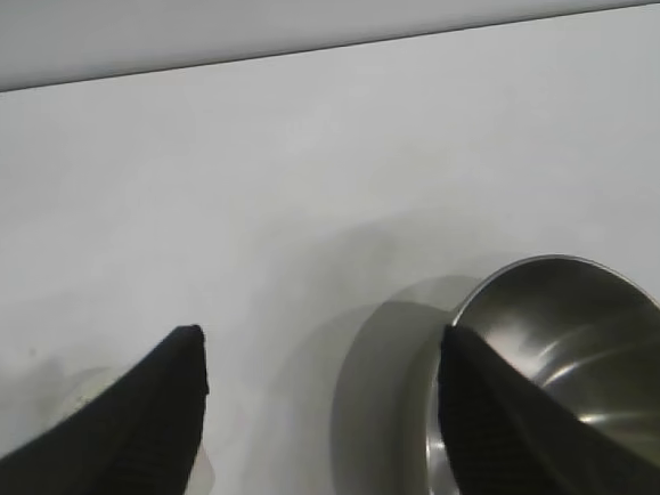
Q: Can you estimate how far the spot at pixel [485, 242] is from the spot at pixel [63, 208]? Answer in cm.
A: 29.8
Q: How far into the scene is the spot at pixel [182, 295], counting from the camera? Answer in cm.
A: 35.0
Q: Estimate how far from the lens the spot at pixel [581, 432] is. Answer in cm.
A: 8.4
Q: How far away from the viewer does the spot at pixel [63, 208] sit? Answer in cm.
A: 33.6
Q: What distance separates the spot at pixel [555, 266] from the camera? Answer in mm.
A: 338
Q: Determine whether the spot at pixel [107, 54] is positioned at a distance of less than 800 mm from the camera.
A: Yes
